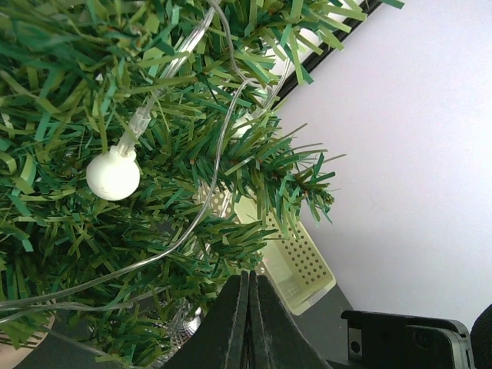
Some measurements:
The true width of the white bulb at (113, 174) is 1.5cm.
